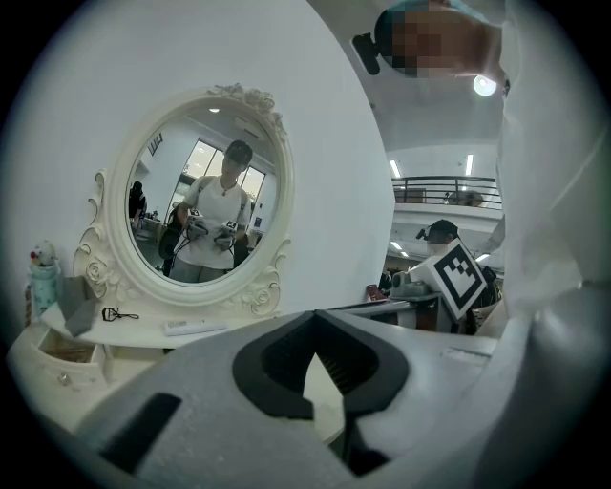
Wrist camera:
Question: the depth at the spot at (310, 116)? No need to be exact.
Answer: 51 cm

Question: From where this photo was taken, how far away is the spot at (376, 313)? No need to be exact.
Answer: 12 cm

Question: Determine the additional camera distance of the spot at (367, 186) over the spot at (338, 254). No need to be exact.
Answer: 16 cm

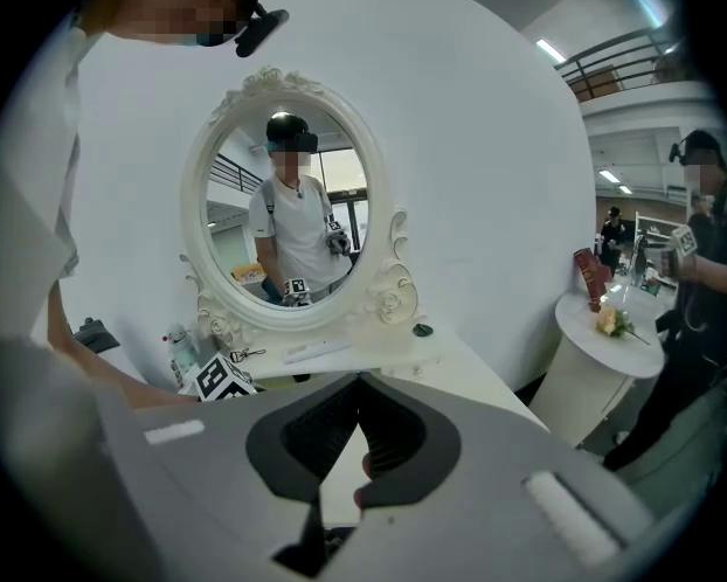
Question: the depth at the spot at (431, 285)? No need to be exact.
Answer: 49 cm

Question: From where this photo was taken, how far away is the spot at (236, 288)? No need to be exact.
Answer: 43 cm

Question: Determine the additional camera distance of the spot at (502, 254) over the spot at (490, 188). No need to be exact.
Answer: 8 cm

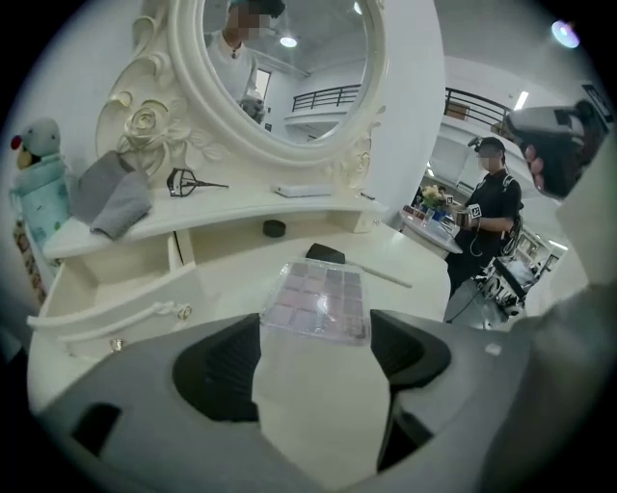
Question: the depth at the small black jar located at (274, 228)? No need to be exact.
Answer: 29 cm

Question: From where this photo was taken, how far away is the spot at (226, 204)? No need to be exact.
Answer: 16 cm

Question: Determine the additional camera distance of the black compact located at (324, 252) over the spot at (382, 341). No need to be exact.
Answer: 19 cm

